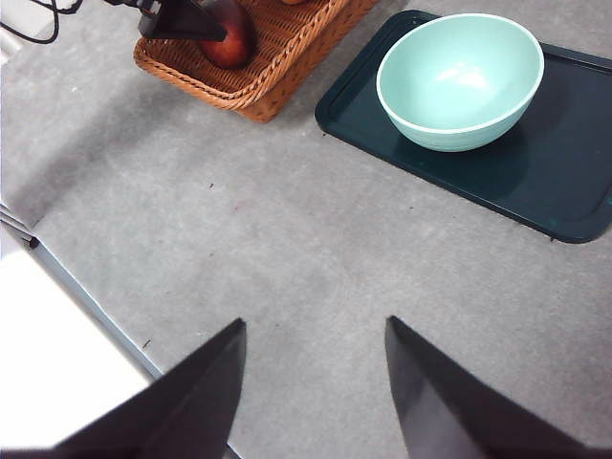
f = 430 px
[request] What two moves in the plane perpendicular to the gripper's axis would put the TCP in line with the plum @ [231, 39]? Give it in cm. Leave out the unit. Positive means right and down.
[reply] -8.4, -9.2
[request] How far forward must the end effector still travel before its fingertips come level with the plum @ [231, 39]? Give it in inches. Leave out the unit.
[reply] 15.0
